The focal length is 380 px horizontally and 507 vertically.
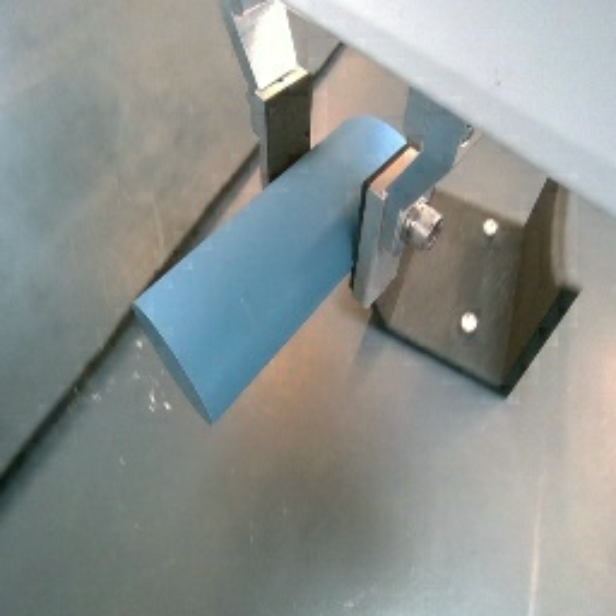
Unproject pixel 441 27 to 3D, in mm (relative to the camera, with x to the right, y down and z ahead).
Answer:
(24, -36, 63)

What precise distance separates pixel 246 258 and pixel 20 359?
0.509 feet

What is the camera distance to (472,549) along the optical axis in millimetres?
185

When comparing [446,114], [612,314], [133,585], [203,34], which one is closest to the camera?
[446,114]

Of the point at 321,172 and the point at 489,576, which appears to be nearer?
the point at 321,172

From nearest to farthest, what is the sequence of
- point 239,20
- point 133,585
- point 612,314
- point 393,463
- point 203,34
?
point 239,20 → point 133,585 → point 393,463 → point 612,314 → point 203,34

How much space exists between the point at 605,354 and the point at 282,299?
0.777 ft

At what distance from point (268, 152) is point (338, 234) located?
1.58 inches

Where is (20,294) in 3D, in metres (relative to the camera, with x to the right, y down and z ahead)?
(-0.151, -0.006, 0.201)

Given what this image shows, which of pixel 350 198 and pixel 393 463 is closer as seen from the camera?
pixel 350 198

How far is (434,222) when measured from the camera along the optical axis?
11.7 cm

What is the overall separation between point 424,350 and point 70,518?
0.680ft

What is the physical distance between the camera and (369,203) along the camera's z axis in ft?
0.390

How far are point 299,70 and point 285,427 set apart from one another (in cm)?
13.7

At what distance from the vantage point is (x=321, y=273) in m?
0.131

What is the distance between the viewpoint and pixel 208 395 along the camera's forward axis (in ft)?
0.365

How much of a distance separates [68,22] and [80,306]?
0.137 meters

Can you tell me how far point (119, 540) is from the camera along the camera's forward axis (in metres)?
0.183

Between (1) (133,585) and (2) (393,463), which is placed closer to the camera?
(1) (133,585)

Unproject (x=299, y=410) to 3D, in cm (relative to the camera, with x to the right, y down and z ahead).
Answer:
(-0.1, 4.3, 21.8)

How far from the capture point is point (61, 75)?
229mm

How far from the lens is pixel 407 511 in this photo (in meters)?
0.193

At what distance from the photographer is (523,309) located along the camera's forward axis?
0.727ft
